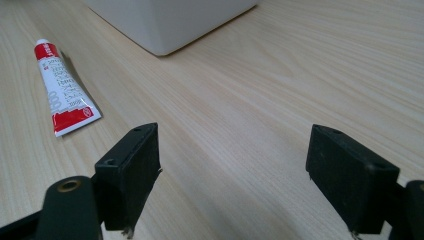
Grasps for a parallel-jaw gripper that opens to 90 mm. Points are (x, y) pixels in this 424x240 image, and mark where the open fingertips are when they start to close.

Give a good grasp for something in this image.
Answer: [[37, 95], [88, 74]]

